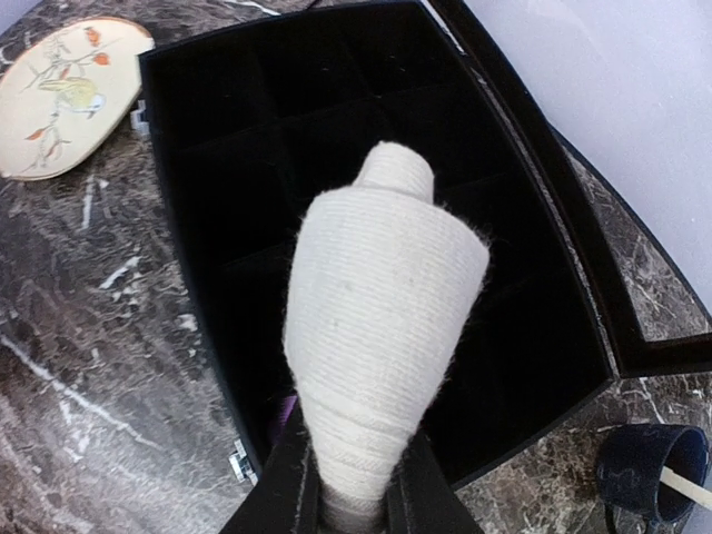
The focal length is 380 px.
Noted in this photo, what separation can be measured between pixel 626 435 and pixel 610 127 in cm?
31.7

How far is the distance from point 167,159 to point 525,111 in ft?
0.817

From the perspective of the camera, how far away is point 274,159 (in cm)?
25.7

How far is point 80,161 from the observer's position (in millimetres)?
251

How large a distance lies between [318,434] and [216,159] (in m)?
0.229

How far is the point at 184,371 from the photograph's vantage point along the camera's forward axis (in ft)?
0.830

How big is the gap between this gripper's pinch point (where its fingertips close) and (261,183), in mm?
208

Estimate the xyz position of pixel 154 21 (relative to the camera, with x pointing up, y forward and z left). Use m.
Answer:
(0.269, 0.320, 0.208)

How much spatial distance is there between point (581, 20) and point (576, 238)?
9.52 inches

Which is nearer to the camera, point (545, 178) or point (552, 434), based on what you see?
point (545, 178)

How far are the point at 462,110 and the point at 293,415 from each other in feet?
0.905

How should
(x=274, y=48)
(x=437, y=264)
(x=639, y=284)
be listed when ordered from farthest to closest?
1. (x=639, y=284)
2. (x=274, y=48)
3. (x=437, y=264)

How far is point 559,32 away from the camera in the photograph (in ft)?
0.990

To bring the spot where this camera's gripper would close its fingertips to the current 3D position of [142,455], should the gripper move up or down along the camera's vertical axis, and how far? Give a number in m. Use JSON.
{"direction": "down", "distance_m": 0.110}

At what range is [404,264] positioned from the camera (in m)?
0.064

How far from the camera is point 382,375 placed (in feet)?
0.208

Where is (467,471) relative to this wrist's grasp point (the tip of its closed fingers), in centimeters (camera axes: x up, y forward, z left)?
(-8.8, 11.2, -7.1)

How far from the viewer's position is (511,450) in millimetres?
197

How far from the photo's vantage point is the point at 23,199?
10.22 inches

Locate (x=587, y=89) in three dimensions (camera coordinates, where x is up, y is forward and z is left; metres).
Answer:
(0.190, 0.319, -0.259)

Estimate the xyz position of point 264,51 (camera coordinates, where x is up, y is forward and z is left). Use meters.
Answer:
(0.171, 0.263, 0.064)

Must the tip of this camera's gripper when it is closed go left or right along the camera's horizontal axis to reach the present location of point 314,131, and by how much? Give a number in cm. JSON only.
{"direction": "left", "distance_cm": 2.3}

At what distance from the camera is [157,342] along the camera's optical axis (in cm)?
25.5

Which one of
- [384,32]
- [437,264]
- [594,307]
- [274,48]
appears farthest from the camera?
[384,32]

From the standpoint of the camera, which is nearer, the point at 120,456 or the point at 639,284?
the point at 120,456

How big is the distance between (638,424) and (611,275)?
185 millimetres

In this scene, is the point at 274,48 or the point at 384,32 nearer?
the point at 274,48
